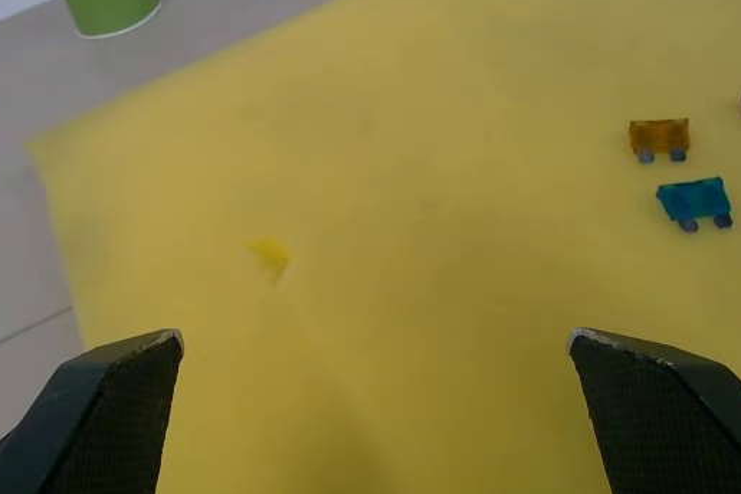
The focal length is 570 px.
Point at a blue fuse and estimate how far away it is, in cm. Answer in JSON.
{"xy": [688, 202], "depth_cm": 17.7}
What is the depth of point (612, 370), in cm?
8.8
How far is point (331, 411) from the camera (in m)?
0.162
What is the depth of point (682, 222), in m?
0.174
